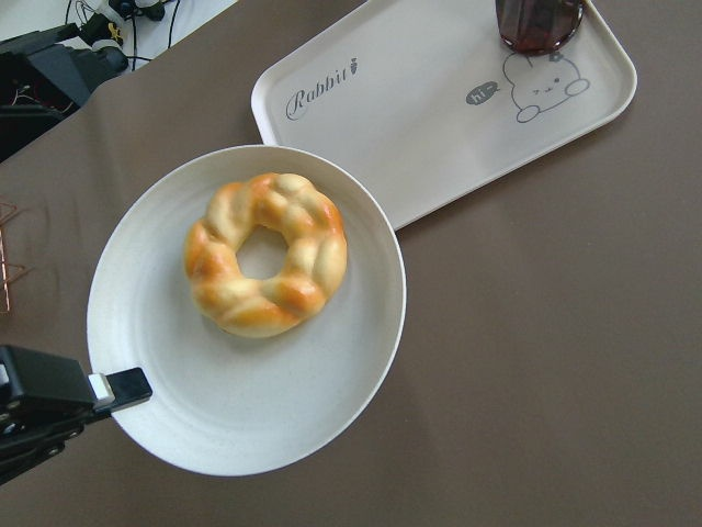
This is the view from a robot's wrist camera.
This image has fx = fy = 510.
the depth at the surface at column 511, row 463? A rough figure will do.

38 cm

Checking: how far is the surface at column 404, row 404 from the surface at column 48, row 380? A rough figure will do.

27 cm

The surface at column 388, row 135 — depth? A rough figure will do.

46 cm

